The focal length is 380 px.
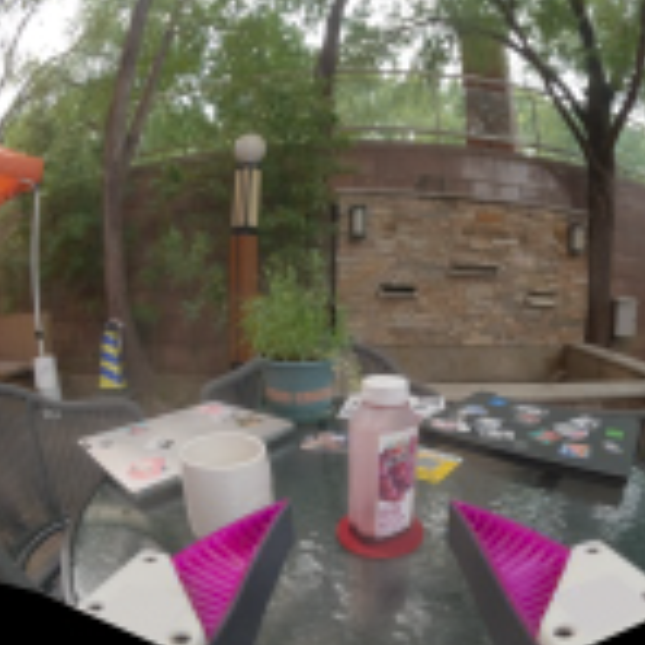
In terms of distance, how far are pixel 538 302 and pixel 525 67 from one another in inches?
104.78

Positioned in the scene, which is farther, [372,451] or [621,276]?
[621,276]

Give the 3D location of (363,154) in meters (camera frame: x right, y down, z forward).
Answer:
(0.342, -1.585, 3.327)

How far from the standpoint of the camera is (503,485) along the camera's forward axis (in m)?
0.411

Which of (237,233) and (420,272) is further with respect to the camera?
(420,272)

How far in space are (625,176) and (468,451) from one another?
424.3cm

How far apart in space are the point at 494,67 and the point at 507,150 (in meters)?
1.041

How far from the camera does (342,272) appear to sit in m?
3.422

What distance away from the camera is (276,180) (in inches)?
110.74

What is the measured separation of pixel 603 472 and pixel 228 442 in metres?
0.461

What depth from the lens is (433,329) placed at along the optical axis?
3340 millimetres

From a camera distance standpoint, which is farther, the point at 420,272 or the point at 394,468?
the point at 420,272

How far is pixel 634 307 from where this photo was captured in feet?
10.019

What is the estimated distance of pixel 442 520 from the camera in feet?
1.161

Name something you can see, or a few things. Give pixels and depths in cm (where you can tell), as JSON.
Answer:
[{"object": "white cylindrical cup", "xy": [224, 477], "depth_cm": 30.8}, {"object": "stone brick wall", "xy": [455, 263], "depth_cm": 324.9}, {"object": "dark metal mesh chair", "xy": [2, 477]}, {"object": "pink label", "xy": [385, 459], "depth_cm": 31.3}, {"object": "round glass-topped patio table", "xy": [411, 621]}]

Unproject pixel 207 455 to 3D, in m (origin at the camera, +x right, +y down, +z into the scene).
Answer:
(-0.124, 0.134, 0.366)

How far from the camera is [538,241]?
3098 millimetres

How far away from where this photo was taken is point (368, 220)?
3.331m
